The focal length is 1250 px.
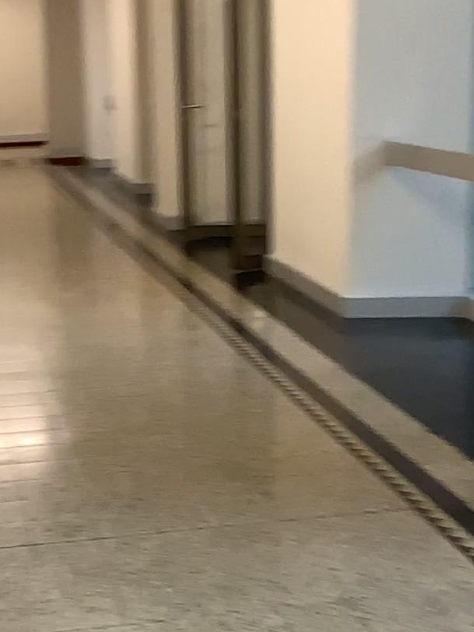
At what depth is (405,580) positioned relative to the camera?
3.48 meters

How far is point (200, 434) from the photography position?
4.81 metres

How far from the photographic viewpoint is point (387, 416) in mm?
5002

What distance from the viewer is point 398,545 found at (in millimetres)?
3728

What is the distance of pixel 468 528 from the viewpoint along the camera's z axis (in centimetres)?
386
